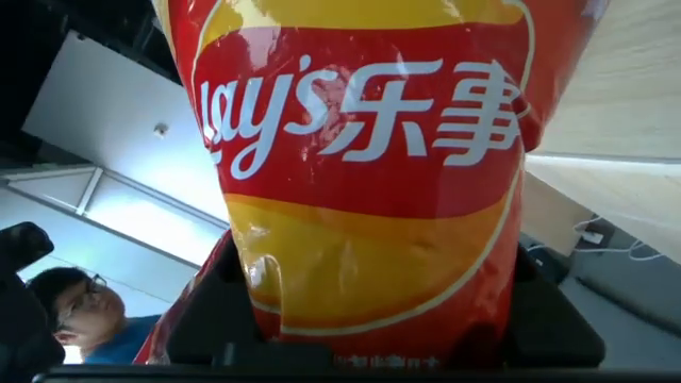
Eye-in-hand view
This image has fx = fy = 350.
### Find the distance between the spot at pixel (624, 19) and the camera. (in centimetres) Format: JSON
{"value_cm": 28.1}

